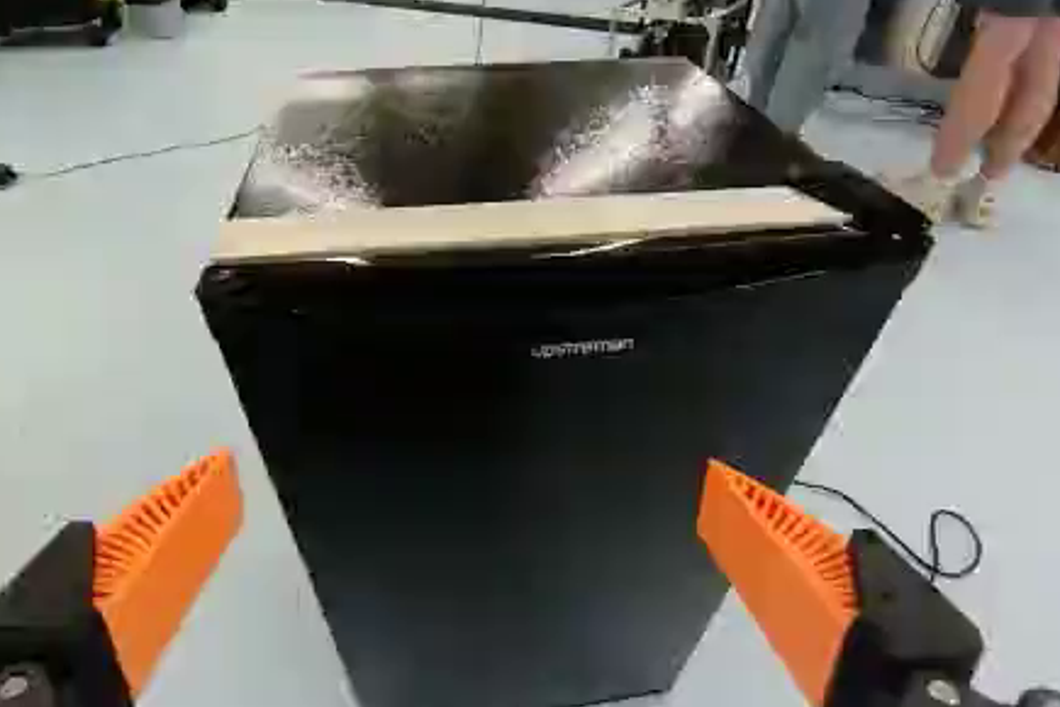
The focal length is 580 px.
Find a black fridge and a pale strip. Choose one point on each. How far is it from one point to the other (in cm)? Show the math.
Black fridge: at (530, 542), depth ≈ 55.4 cm
Pale strip: at (530, 223), depth ≈ 39.4 cm
Offset in the image plane ≈ 27.1 cm
Depth offset = 55.4 − 39.4 = 16.0 cm
Distance = √(offset in the image plane² + depth offset²) = √(27.1² + 16.0²) = 31.5 cm
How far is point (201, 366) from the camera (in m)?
1.457
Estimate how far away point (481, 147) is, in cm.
48.8
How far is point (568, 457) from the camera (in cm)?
47.5
